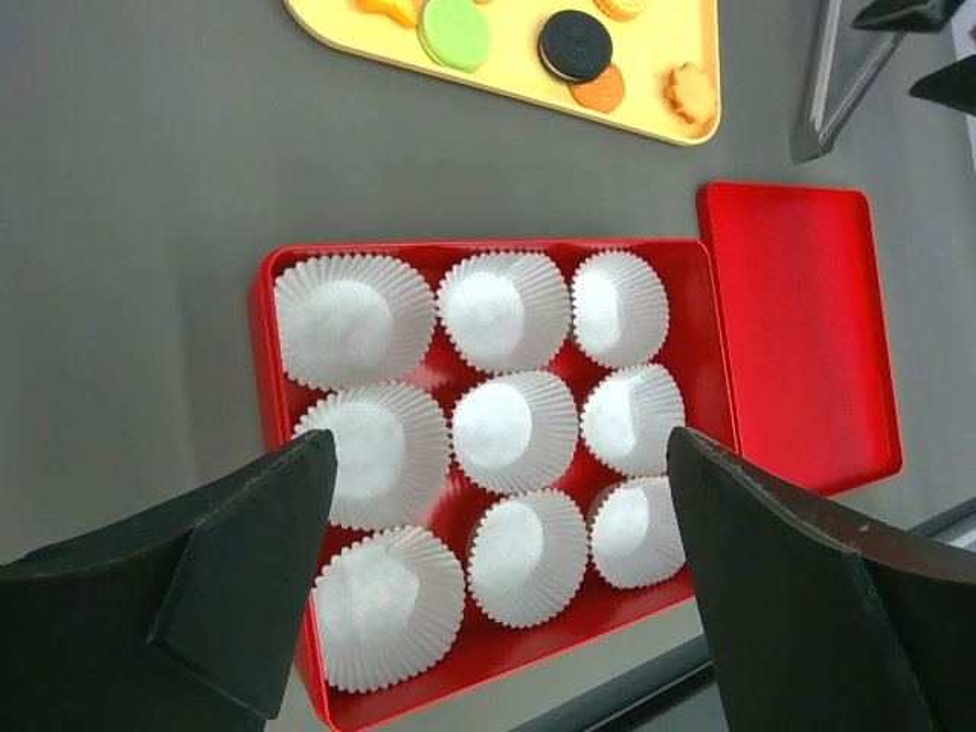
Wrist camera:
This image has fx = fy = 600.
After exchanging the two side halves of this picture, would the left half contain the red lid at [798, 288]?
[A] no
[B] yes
[B] yes
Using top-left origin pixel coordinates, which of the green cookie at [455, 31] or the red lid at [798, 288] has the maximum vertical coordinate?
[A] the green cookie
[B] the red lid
[B] the red lid
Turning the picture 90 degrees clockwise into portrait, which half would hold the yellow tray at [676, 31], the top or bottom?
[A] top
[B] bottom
[B] bottom
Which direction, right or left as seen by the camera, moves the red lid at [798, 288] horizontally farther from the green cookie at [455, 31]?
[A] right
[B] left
[A] right
